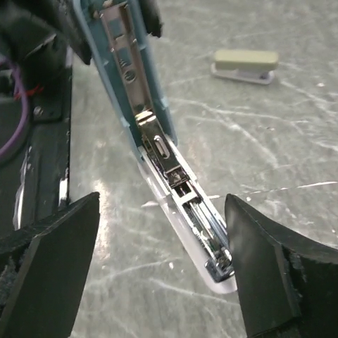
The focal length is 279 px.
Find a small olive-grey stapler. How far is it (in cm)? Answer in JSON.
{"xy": [244, 65], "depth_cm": 45.1}
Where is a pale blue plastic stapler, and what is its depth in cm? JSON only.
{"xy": [141, 112], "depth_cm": 16.5}
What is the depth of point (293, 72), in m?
0.495
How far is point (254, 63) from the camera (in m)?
0.445
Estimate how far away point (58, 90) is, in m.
0.466
